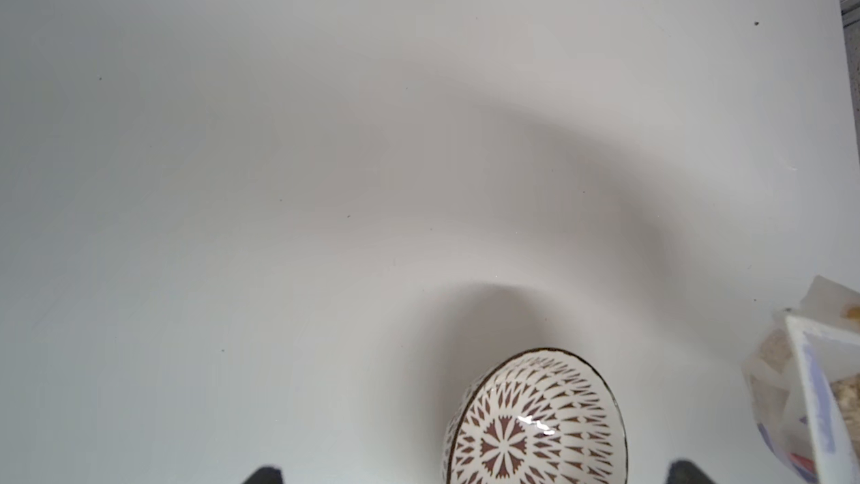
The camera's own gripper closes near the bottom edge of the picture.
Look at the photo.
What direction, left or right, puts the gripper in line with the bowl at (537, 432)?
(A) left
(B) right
B

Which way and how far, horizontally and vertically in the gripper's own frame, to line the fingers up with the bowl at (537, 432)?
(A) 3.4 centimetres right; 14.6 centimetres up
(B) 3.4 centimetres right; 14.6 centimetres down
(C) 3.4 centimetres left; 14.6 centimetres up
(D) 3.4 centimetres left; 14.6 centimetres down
B

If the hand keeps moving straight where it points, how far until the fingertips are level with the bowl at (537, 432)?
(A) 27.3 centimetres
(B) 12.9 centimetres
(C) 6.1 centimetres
B

